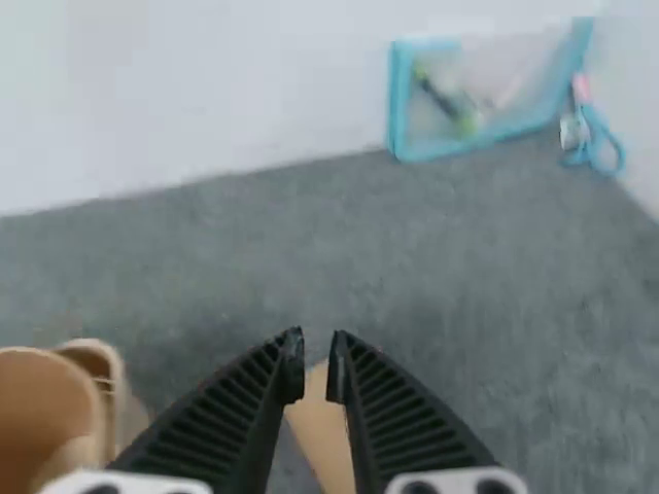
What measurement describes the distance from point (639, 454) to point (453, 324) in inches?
5.75

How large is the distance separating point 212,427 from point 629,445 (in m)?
0.328

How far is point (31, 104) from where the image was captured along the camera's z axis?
37.1 centimetres

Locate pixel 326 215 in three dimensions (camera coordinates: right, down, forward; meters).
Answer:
(-0.012, -0.029, 0.419)

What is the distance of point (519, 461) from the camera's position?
0.303 m

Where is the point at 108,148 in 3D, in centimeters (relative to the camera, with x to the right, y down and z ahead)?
(-20.9, -8.9, 42.2)

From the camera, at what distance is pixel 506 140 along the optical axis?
496mm

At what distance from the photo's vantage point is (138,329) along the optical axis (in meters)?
0.342

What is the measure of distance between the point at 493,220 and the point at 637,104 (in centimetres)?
19.2

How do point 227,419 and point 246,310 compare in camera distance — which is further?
point 246,310

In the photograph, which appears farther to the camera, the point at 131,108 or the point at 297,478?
the point at 131,108

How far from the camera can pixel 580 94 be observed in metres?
0.505

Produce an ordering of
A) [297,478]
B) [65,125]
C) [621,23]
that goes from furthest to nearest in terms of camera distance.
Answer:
[621,23] → [65,125] → [297,478]

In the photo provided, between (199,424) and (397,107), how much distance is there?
0.427m

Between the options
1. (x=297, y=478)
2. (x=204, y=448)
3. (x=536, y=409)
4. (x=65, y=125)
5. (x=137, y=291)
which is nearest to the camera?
(x=204, y=448)

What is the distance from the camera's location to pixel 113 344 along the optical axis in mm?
334

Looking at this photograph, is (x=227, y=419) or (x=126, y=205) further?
(x=126, y=205)

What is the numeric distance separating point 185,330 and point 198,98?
0.685ft

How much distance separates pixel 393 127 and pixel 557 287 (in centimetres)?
22.4

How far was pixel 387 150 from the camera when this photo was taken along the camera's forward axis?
478 mm

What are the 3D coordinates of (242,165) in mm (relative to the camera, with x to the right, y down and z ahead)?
(-99, -84, 473)

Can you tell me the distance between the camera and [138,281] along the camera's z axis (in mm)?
366

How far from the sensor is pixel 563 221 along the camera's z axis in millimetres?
429
